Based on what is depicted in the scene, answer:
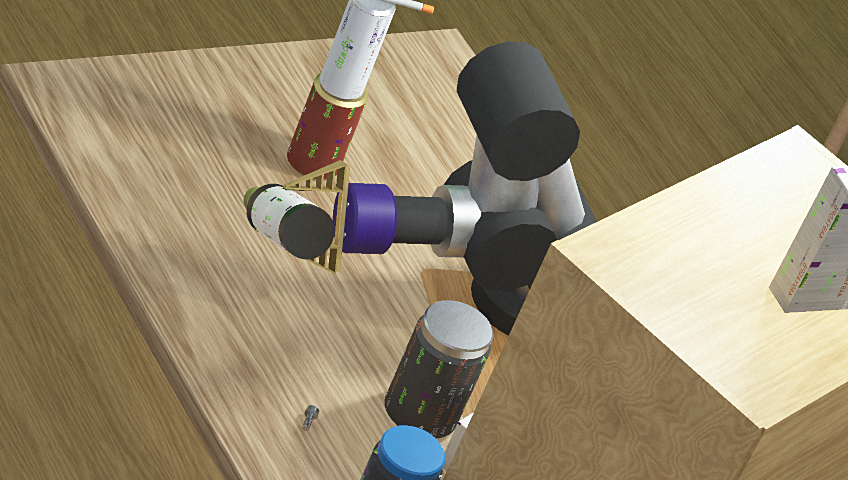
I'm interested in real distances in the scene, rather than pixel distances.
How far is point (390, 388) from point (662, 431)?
0.522 m

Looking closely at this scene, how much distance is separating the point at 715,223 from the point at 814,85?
2.867 meters

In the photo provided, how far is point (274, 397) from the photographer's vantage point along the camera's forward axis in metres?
3.365

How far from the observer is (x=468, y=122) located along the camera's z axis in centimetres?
384.4

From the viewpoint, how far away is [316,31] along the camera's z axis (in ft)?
18.098

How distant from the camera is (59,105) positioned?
11.874ft

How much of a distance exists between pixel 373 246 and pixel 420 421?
7.83 inches

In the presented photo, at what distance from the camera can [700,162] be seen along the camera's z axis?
5587mm

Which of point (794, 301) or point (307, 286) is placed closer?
point (794, 301)

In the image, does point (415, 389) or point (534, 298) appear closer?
point (534, 298)

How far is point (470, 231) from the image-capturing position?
342.1cm

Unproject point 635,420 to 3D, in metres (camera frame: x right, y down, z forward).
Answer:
(0.202, 0.173, 2.961)

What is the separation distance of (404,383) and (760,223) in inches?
18.74

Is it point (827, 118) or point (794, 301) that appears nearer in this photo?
point (794, 301)

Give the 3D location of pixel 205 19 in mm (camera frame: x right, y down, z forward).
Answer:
(-384, -387, 5440)

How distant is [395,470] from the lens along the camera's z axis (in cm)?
313.8

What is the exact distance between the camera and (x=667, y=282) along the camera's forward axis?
2.976 m
